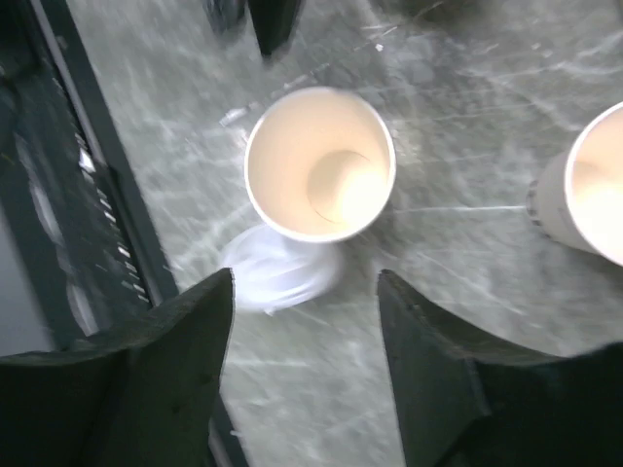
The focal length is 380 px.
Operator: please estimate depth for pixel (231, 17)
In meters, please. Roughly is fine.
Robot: 0.13 m
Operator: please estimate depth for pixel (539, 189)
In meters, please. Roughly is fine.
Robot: 0.25 m
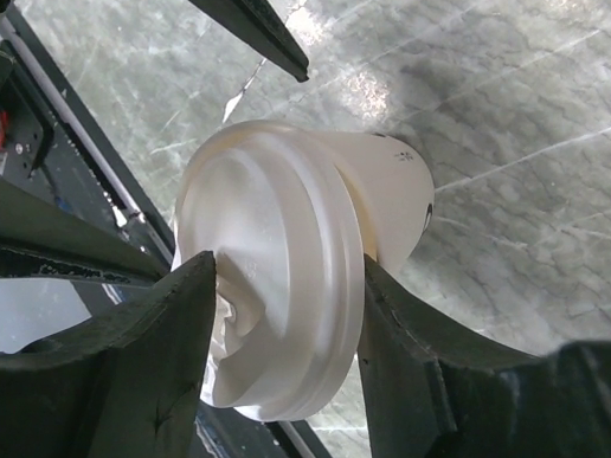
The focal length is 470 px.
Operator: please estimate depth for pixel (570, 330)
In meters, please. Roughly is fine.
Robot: 0.22 m
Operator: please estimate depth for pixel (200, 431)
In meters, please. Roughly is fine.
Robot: 0.39 m
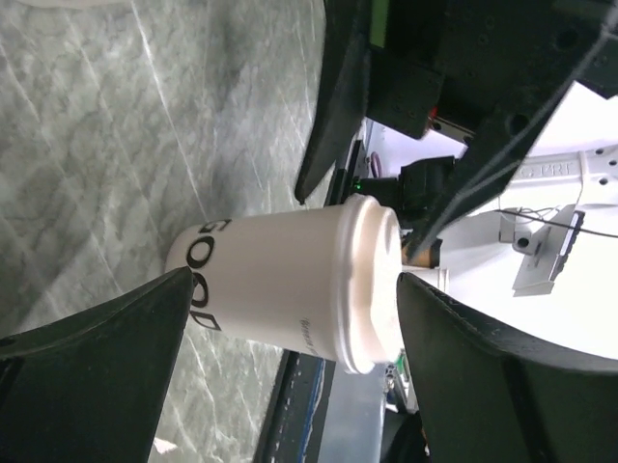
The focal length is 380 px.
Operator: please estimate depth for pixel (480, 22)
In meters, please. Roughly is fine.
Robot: 0.16 m
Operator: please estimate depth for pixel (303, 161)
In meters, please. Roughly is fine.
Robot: 0.20 m
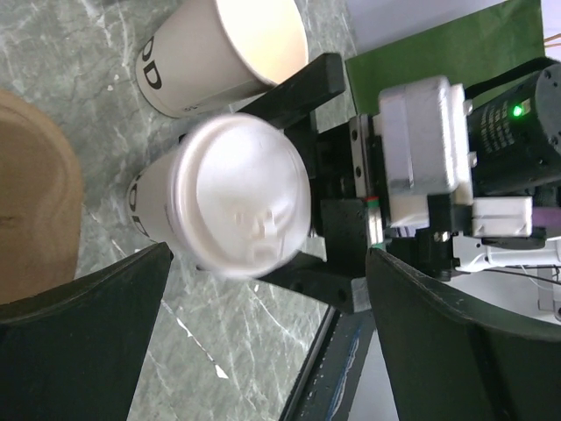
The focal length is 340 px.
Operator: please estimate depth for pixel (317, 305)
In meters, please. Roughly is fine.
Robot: 0.46 m
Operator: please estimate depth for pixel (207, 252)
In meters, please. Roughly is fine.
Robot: 0.17 m
